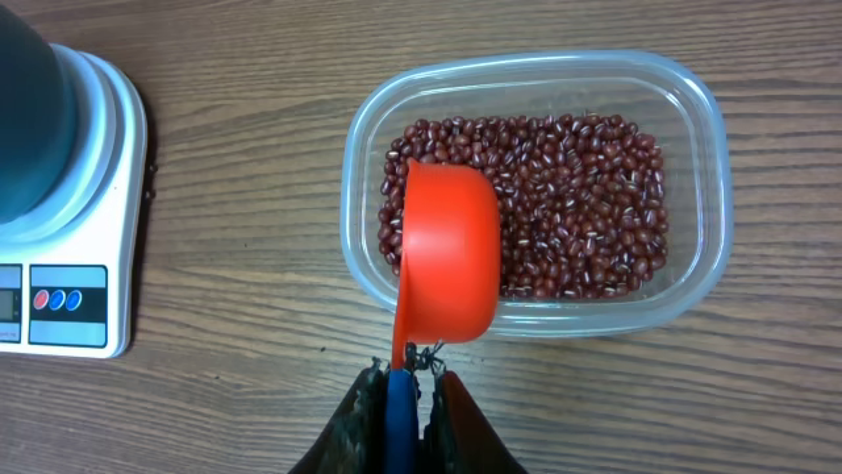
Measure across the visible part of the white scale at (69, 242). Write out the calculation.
Physical span ≈ 20.8 cm
Edges: (58, 354), (85, 53)
Span in the image = √((85 - 58)² + (354 - 53)²) = 302 px
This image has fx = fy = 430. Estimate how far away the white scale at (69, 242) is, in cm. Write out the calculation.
Depth = focal length × physical span / span in the image = 430 × 20.8 / 302 = 29.6 cm
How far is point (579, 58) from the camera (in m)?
0.18
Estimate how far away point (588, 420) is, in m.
0.22
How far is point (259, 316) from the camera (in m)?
0.28
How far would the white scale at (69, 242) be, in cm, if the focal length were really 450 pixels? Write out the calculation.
Depth = focal length × physical span / span in the image = 450 × 20.8 / 302 = 31.0 cm
